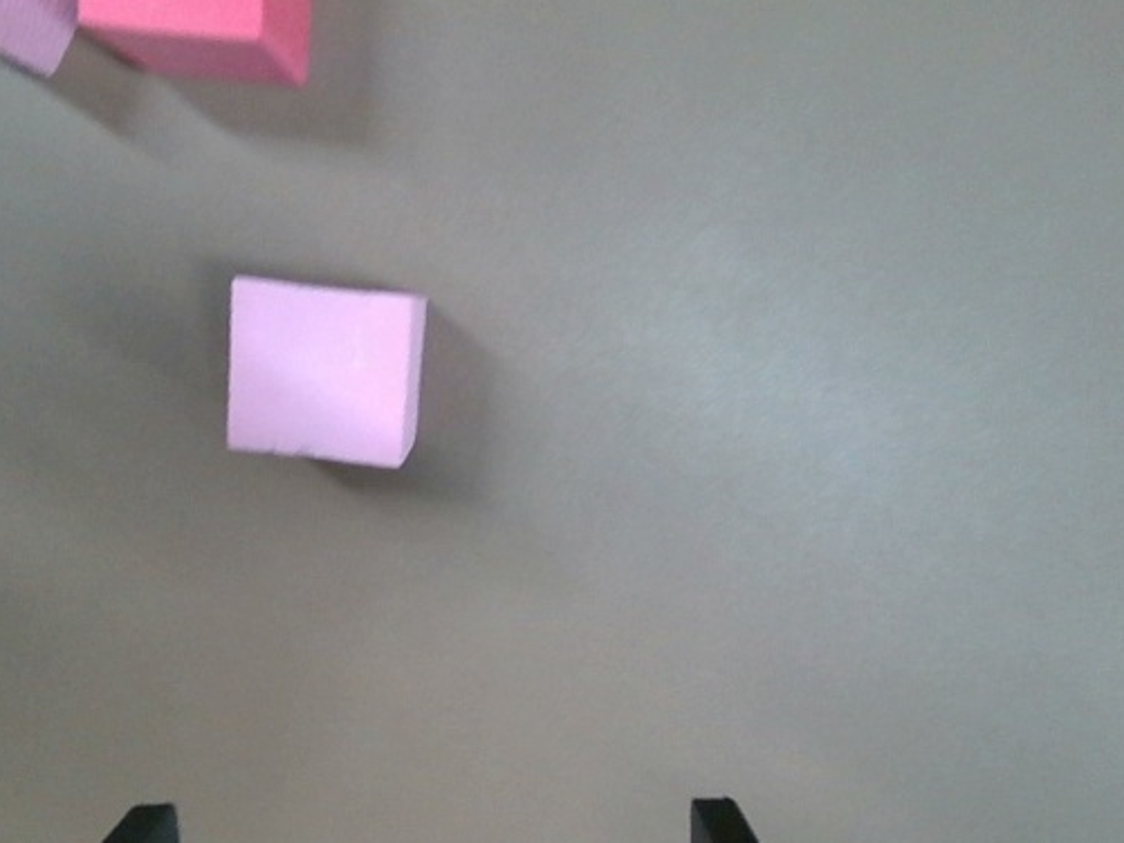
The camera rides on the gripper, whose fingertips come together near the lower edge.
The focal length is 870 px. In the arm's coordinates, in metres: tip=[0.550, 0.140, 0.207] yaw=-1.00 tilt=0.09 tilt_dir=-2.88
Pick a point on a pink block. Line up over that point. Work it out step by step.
Pink block: at (321, 359)
Spot straight below the gripper: (477, 539)
Gap right in the picture ~ -0.050 m
Gap up in the picture ~ 0.080 m
Picture right, in the arm's axes = (cos(yaw), sin(yaw)) = (cos(-1.00), sin(-1.00)) = (0.540, -0.841)
Picture up, in the arm's axes = (-sin(yaw), cos(yaw)) = (0.841, 0.540)
Move = gap right * picture right + gap up * picture up = -0.050 * (0.540, -0.841) + 0.080 * (0.841, 0.540) = (0.040, 0.085) m
New position = tip + move = (0.550, 0.140) + (0.040, 0.085) = (0.590, 0.225) m
Distance to move = sqrt(0.040**2 + 0.085**2) = 0.094 m
Lined up before the move (within 0.02 m)? 0.094 >= 0.02, so no
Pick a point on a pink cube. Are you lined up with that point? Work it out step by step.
Pink cube: at (12, 3)
Spot straight below the gripper: (477, 539)
Gap right in the picture ~ -0.154 m
Gap up in the picture ~ 0.200 m
Picture right, in the arm's axes = (cos(yaw), sin(yaw)) = (cos(-1.00), sin(-1.00)) = (0.540, -0.841)
Picture up, in the arm's axes = (-sin(yaw), cos(yaw)) = (0.841, 0.540)
Move = gap right * picture right + gap up * picture up = -0.154 * (0.540, -0.841) + 0.200 * (0.841, 0.540) = (0.085, 0.238) m
New position = tip + move = (0.550, 0.140) + (0.085, 0.238) = (0.635, 0.378) m
Distance to move = sqrt(0.085**2 + 0.238**2) = 0.253 m
Lined up (within 0.02 m)? 0.253 >= 0.02, so no
